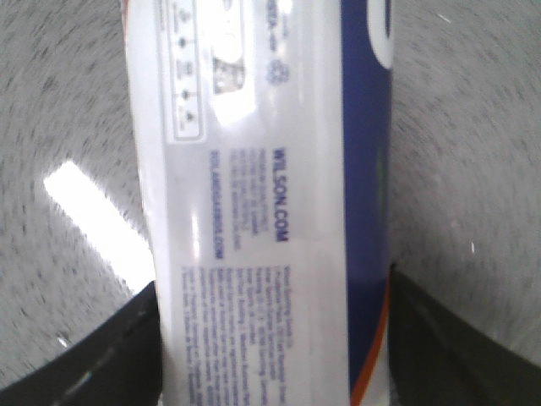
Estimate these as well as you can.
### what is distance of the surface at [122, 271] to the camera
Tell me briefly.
The surface at [122, 271] sits 0.227 m from the camera.

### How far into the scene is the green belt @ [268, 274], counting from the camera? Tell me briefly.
I'd need a view that shows the green belt, and this one doesn't.

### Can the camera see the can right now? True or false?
true

